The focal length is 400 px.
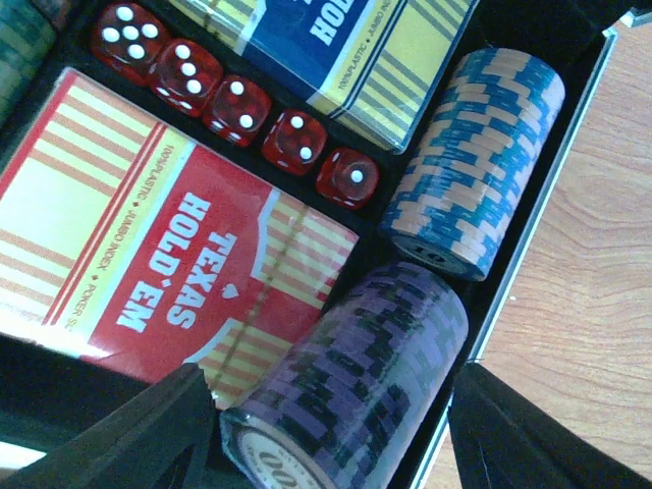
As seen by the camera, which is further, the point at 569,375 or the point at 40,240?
the point at 569,375

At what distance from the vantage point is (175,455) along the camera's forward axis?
79 mm

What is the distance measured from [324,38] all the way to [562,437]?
0.115 m

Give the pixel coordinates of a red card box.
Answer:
(153, 255)

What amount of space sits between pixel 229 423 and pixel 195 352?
23 millimetres

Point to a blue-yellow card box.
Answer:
(337, 51)

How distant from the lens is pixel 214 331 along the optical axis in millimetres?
113

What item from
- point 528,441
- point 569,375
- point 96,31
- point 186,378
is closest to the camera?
point 528,441

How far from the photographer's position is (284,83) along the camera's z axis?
0.407ft

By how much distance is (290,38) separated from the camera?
0.116 meters

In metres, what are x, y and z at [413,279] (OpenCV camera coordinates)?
(0.027, 0.011, 0.126)

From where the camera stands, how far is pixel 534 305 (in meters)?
0.192

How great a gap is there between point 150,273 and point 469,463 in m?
0.089

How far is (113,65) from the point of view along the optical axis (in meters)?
0.106

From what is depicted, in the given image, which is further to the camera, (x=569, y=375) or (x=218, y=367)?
(x=569, y=375)

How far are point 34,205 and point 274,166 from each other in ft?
0.216

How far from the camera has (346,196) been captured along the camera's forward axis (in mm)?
131

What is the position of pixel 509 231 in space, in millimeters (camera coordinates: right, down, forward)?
(67, -4, 145)

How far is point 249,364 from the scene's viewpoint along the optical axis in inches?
4.62
